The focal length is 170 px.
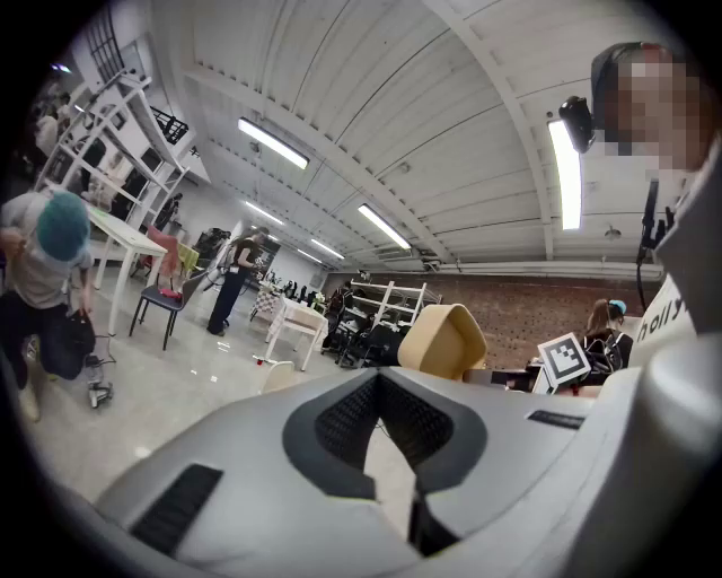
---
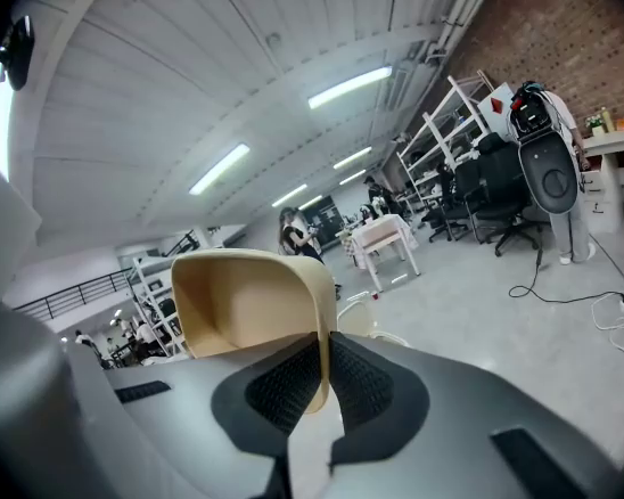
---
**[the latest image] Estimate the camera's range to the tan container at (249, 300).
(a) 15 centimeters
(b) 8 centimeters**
(a) 15 centimeters

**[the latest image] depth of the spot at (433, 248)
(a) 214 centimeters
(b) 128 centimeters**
(a) 214 centimeters

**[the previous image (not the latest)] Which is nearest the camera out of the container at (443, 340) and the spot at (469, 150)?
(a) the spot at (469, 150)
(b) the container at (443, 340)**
(b) the container at (443, 340)

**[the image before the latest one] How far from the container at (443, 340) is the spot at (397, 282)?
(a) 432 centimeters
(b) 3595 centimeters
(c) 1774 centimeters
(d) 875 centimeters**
(a) 432 centimeters

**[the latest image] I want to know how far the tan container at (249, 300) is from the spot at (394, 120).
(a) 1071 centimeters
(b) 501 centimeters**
(b) 501 centimeters

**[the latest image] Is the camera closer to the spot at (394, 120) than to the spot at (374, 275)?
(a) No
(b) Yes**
(a) No

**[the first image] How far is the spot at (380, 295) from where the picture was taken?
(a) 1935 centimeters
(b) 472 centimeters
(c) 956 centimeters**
(b) 472 centimeters

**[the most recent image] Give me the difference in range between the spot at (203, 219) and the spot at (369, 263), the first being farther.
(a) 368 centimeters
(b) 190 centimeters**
(b) 190 centimeters

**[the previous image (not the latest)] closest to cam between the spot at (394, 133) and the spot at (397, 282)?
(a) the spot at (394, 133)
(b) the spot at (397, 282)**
(a) the spot at (394, 133)

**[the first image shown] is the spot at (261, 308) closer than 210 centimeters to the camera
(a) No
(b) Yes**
(a) No

